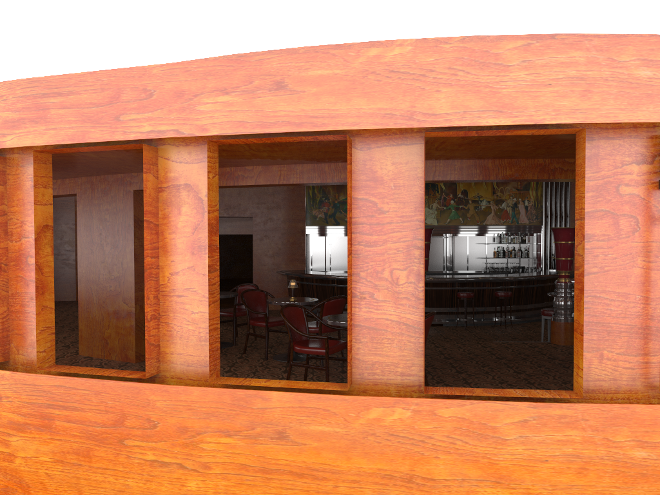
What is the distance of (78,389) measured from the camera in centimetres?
360

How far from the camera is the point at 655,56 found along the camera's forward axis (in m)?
2.93

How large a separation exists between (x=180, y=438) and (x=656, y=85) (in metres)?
3.26

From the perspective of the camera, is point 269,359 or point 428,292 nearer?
point 269,359

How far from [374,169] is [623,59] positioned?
1404 mm

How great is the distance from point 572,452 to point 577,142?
167cm

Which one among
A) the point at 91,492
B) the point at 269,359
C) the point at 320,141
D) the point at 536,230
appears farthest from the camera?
the point at 536,230

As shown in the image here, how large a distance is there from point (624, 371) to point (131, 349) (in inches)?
214

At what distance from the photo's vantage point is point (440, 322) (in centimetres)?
1220

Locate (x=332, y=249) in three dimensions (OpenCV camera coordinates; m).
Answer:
(0.08, -0.15, 15.47)

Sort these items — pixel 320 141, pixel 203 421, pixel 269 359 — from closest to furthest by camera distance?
pixel 203 421
pixel 320 141
pixel 269 359

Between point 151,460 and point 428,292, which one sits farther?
point 428,292

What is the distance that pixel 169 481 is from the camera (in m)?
3.42

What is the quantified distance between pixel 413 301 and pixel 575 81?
4.76ft

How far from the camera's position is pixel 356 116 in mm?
3114

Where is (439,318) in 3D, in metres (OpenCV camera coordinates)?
(2.38, 1.36, 12.40)

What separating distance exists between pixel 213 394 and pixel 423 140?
1.91 meters

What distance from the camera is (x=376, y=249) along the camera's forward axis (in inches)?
131

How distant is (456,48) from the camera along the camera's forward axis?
3029mm

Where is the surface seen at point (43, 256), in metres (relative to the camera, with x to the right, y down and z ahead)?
(-1.91, 0.01, 3.81)

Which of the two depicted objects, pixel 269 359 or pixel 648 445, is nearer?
pixel 648 445

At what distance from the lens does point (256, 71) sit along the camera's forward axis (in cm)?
323

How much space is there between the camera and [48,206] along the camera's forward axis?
3.85 meters
